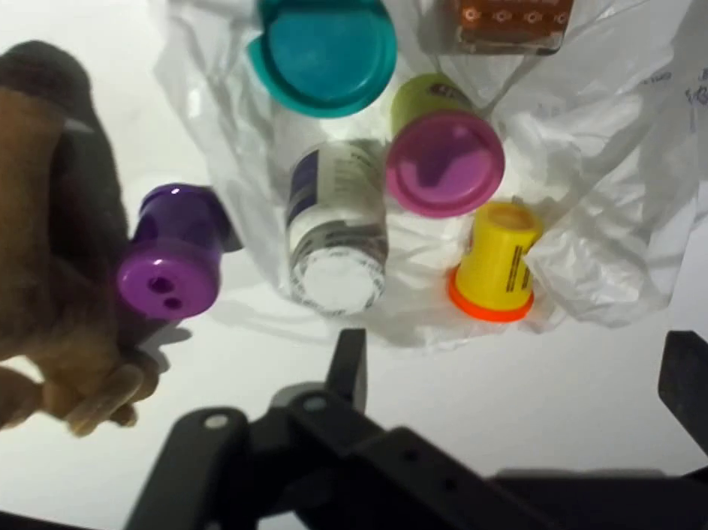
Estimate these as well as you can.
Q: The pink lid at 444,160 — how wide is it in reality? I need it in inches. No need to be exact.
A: The span of the pink lid at 444,160 from edge to edge is 2 inches.
